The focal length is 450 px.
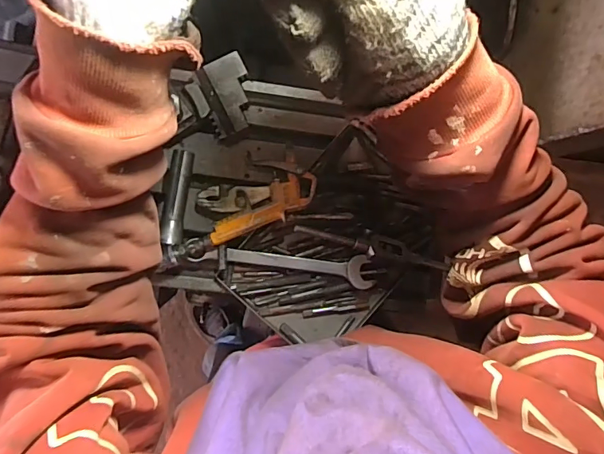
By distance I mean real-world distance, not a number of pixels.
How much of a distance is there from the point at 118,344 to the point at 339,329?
0.275m

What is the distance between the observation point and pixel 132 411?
1.058ft

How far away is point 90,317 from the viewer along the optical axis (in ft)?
0.930

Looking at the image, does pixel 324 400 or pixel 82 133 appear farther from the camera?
pixel 324 400

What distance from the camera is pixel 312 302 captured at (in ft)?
1.694

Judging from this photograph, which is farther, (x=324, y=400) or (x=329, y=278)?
(x=329, y=278)

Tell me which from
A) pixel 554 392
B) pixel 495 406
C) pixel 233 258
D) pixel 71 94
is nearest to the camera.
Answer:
pixel 71 94

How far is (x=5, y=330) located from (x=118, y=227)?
0.290ft

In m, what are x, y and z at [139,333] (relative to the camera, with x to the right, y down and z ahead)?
(-0.120, 0.079, 0.331)

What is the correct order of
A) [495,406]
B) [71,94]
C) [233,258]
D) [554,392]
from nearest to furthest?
[71,94] → [554,392] → [495,406] → [233,258]

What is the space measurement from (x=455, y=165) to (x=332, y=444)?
0.176 meters

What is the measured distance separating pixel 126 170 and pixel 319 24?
0.133 metres

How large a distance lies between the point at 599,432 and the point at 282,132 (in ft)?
1.318

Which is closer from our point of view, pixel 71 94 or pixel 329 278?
pixel 71 94

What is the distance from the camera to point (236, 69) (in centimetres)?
49.6

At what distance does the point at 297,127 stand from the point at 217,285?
0.205 m

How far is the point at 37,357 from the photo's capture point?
27.6 cm

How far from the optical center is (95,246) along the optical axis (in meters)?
0.275

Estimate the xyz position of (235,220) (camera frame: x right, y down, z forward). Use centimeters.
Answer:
(-7.1, -0.7, 47.8)

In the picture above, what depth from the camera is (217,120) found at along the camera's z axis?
1.614 ft

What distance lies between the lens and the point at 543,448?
259 mm

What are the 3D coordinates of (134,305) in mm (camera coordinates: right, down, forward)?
(-118, 55, 316)

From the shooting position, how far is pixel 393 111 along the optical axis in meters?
0.253
